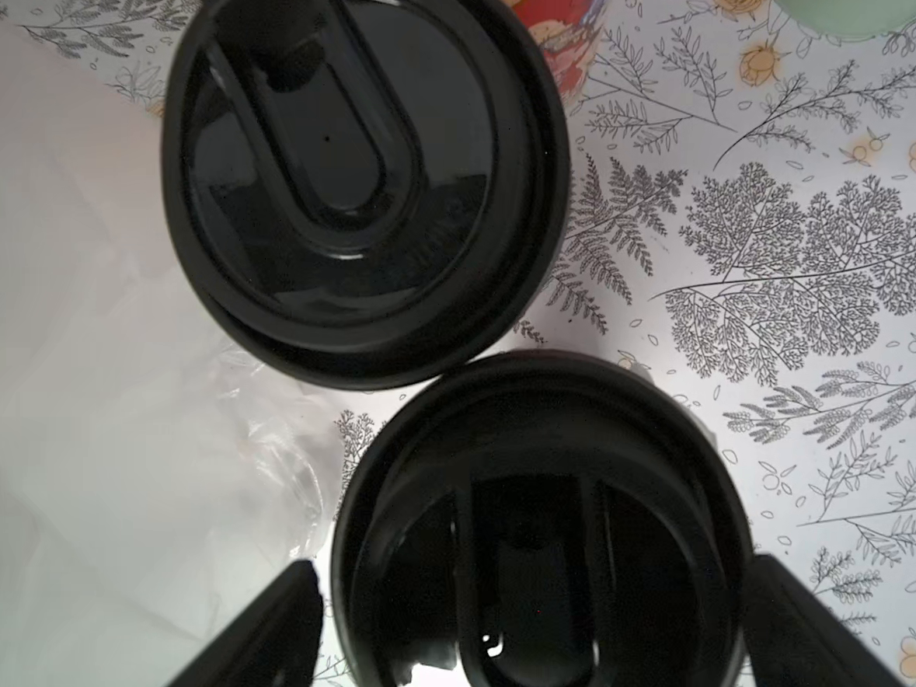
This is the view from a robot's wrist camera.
what's the side-to-side gap from the fingers to the black lid @ (366, 158) 31 millimeters left.
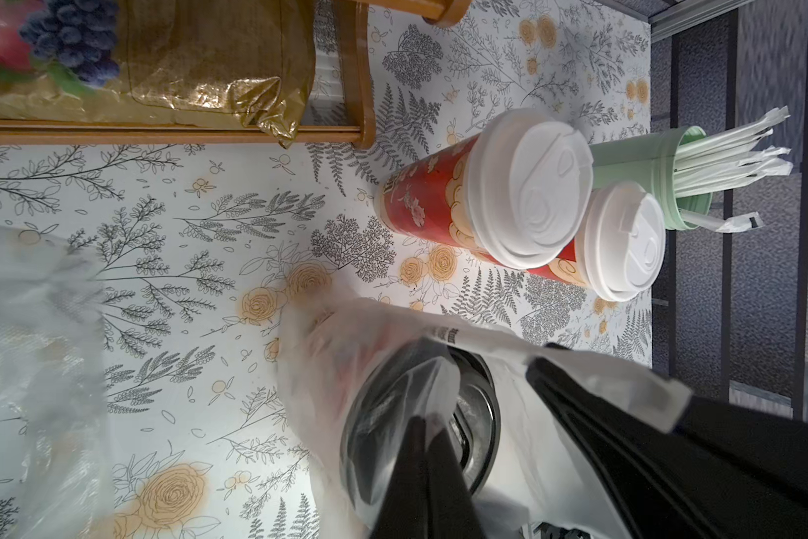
what's the side-to-side gap from the fingers to the plastic carrier bag @ (36, 381) 241 millimeters left.
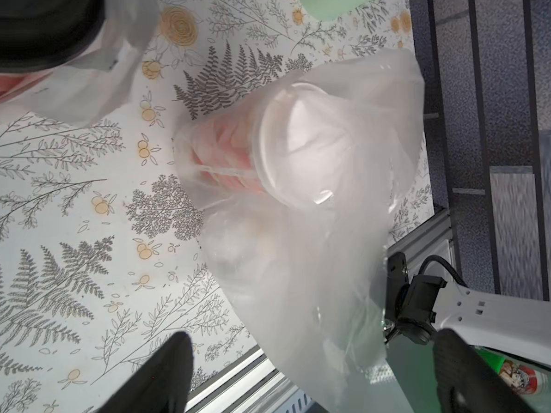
what's the side-to-side gap from the fingers to the plastic carrier bag @ (296, 166) 7 millimeters left.
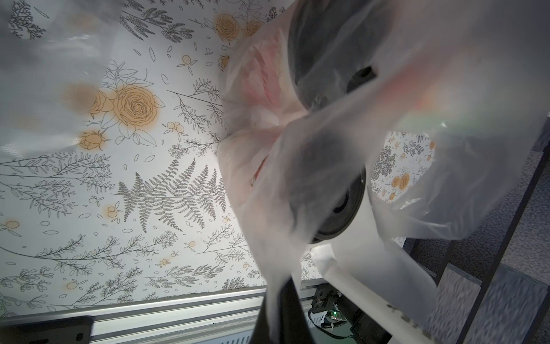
what's the side-to-side gap from the fingers to the plastic carrier bag @ (52, 68) 214 millimeters left.
